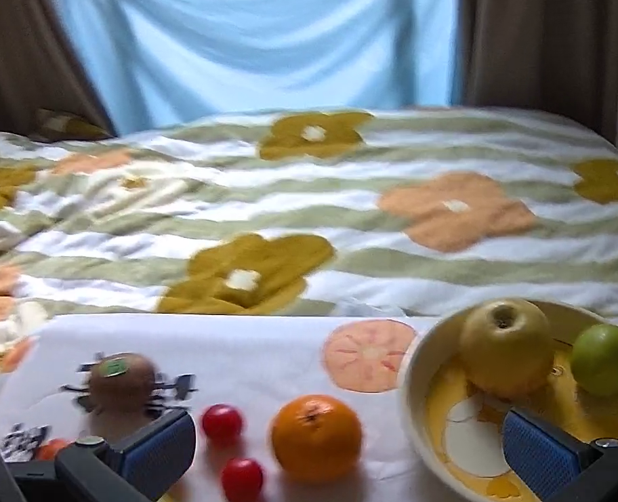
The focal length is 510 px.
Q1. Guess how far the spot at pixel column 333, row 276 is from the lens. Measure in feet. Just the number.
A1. 2.6

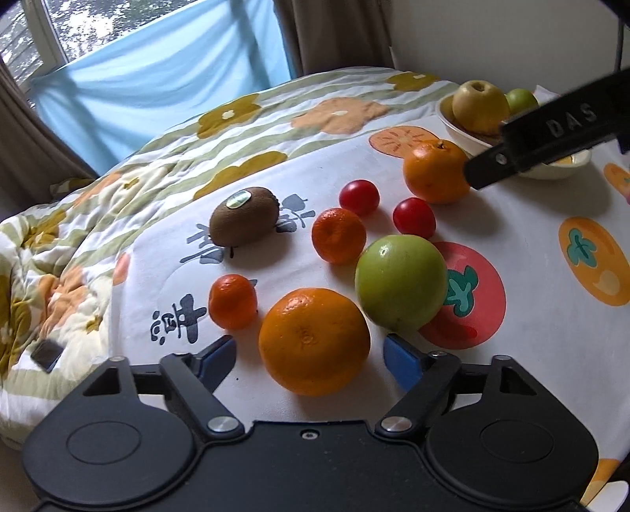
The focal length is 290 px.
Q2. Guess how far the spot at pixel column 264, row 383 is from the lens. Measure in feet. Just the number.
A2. 0.6

